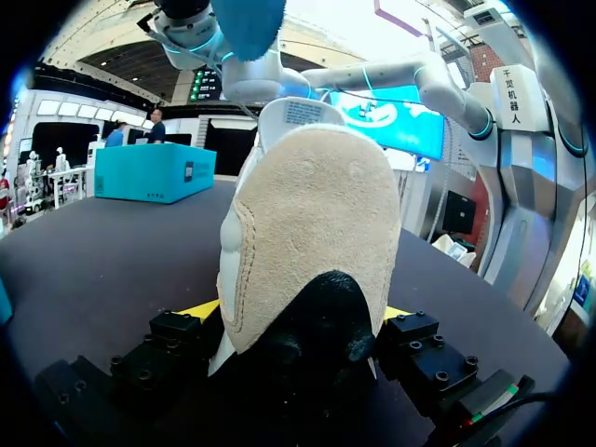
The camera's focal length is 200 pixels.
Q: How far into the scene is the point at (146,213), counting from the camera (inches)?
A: about 12 inches
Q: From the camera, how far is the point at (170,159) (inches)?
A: about 14 inches
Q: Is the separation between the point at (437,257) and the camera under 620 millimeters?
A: yep
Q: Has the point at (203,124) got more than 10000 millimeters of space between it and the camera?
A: nope
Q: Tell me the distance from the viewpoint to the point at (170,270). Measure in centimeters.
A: about 16 centimeters
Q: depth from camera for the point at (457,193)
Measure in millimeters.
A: about 1472 millimeters
